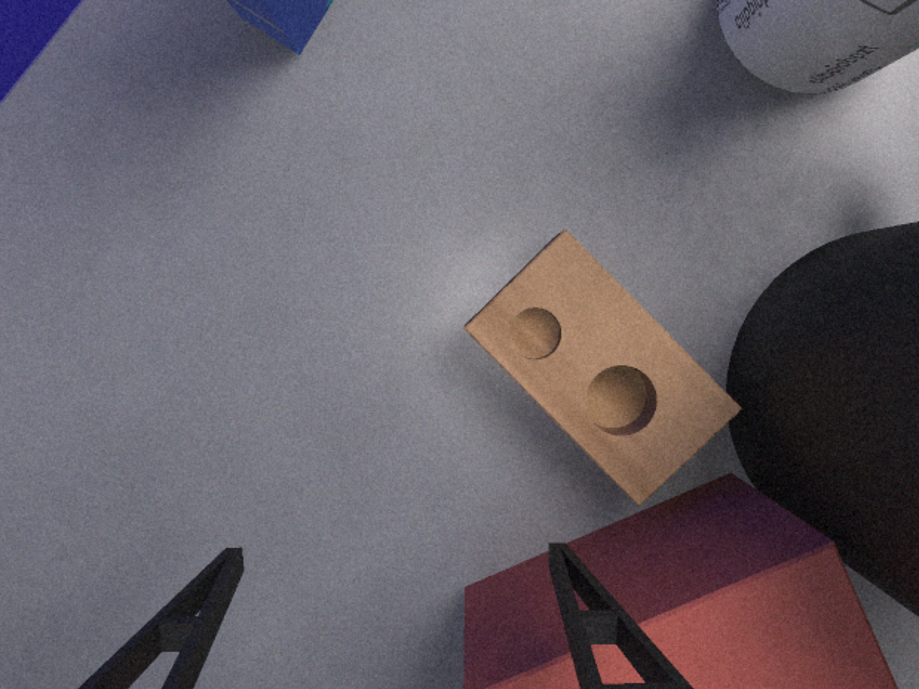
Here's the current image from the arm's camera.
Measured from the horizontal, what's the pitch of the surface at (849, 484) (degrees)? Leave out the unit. 90
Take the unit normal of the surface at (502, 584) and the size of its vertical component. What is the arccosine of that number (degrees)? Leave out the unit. 90
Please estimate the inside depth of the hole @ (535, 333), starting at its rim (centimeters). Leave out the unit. 0.5
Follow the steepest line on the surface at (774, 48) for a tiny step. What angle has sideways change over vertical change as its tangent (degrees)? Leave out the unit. 0
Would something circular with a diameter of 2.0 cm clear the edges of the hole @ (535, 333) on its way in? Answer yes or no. no
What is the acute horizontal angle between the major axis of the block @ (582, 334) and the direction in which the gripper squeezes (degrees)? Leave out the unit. 46
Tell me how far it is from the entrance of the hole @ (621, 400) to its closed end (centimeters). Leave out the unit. 1.3
